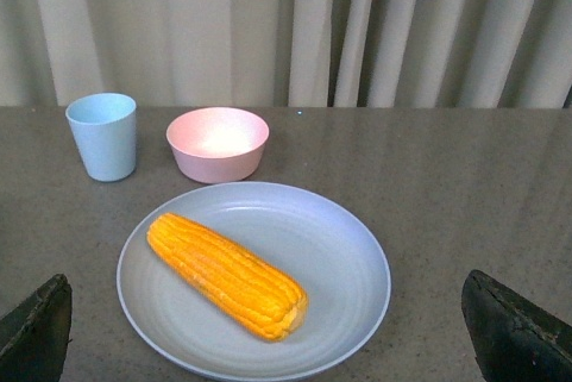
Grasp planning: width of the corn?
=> 4.8 cm
